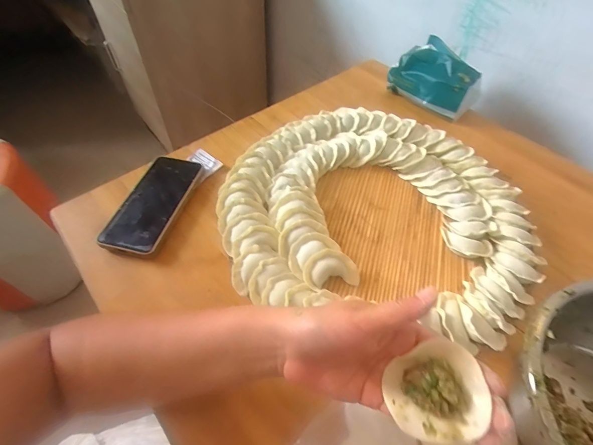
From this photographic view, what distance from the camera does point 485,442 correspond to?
0.646 ft

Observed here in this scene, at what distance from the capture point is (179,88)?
1.025m

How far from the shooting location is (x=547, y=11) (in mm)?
537

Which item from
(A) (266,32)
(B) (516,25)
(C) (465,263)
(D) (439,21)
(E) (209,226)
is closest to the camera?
(C) (465,263)

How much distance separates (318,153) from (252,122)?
167 mm

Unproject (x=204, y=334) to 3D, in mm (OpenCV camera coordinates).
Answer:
(-71, 87, 245)

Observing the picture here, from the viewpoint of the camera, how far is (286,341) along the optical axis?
0.738ft

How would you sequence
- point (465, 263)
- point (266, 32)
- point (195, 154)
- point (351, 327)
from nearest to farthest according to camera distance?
point (351, 327)
point (465, 263)
point (195, 154)
point (266, 32)

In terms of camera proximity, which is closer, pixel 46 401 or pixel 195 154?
pixel 46 401

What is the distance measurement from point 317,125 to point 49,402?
0.459m

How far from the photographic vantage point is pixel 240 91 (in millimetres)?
1192

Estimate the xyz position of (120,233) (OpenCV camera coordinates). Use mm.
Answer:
(-222, 14, 400)

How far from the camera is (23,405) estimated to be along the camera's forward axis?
232mm

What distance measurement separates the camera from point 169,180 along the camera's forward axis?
0.448 metres

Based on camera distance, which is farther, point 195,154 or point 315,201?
point 195,154

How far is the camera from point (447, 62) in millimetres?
554

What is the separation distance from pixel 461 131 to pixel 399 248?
0.299m

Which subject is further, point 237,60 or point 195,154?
point 237,60

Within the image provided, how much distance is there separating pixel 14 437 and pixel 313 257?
28.4 centimetres

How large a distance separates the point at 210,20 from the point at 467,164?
2.778 feet

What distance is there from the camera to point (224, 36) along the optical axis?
0.997 m

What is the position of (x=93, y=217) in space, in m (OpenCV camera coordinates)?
(-0.282, -0.007, 0.441)

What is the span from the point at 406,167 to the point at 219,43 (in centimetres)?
83.0
